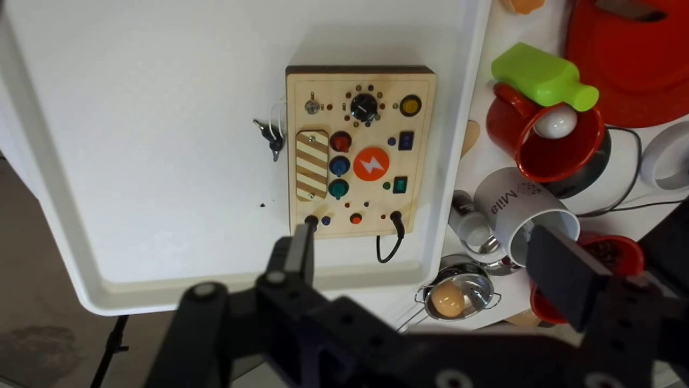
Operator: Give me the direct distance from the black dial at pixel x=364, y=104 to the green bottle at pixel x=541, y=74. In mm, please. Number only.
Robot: 163
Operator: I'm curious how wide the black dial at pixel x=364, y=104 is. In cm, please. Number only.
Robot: 3
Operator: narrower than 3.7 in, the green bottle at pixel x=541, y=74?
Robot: Yes.
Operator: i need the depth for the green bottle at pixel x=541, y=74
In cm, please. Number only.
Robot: 36
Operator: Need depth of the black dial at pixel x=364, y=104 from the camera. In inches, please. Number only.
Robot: 15
